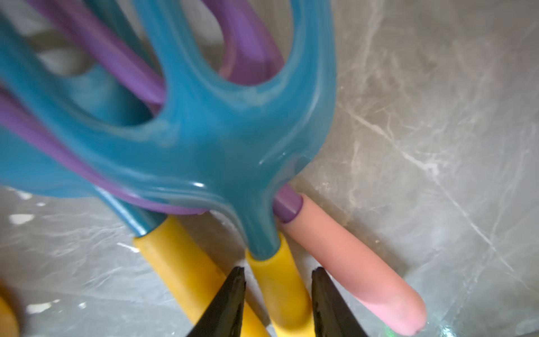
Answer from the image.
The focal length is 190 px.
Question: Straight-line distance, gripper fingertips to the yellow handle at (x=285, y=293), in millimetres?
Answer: 17 millimetres.

